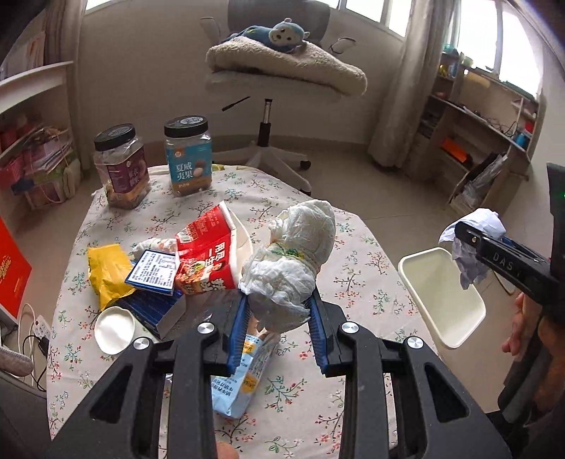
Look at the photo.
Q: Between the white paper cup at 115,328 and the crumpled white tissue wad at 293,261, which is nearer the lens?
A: the crumpled white tissue wad
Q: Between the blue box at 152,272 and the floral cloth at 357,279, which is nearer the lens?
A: the blue box
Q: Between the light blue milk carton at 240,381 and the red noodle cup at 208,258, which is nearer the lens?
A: the light blue milk carton
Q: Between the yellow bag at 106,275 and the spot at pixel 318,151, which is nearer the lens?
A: the yellow bag at 106,275
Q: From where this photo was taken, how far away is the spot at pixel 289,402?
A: 19.7 cm
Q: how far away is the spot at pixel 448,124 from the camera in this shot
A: 112.8 cm
